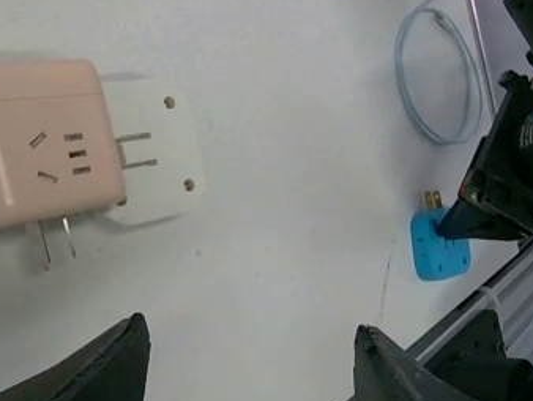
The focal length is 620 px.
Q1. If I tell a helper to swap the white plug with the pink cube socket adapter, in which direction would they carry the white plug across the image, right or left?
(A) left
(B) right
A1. A

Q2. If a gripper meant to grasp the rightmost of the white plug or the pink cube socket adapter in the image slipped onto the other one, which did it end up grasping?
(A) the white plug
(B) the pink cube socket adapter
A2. B

